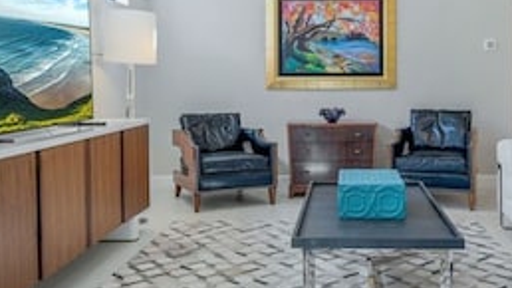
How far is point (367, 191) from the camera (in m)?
2.867
